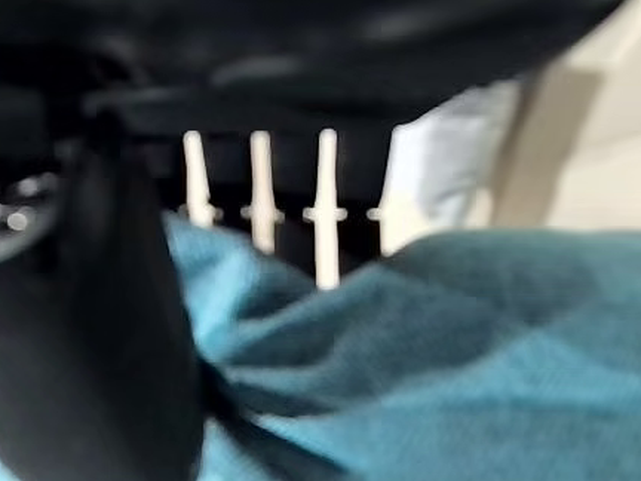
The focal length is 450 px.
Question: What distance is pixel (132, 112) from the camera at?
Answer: 2.6 inches

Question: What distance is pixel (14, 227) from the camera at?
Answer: 2.5 inches

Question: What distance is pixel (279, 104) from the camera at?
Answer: 2.7 inches

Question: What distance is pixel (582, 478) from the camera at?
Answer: 4.5 inches

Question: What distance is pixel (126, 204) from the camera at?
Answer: 2.9 inches

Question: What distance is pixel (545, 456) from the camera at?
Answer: 4.6 inches

